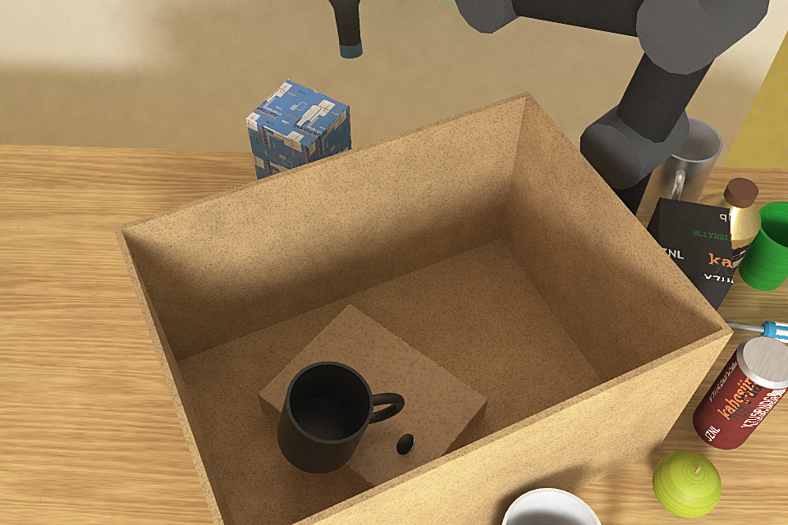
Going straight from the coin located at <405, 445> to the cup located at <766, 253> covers 43.9 centimeters.
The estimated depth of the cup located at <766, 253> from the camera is 84.8 centimeters.
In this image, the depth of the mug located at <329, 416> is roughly 74.2 centimeters.
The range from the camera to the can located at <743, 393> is 70.0 centimeters.
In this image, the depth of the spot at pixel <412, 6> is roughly 119.8 centimeters.
